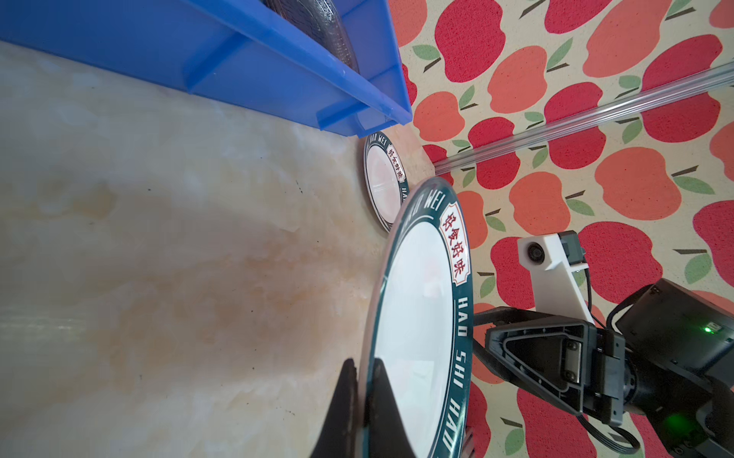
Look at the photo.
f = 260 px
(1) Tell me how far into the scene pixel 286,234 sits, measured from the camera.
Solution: Approx. 25 cm
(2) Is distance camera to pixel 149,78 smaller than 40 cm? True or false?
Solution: True
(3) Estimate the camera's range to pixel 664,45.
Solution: Approx. 57 cm
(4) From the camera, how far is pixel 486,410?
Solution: Approx. 66 cm
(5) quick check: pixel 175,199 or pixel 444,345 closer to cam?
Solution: Pixel 175,199
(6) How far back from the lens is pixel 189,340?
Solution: Approx. 16 cm
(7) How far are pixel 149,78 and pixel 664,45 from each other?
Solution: Approx. 95 cm
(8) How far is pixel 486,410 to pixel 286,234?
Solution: Approx. 72 cm
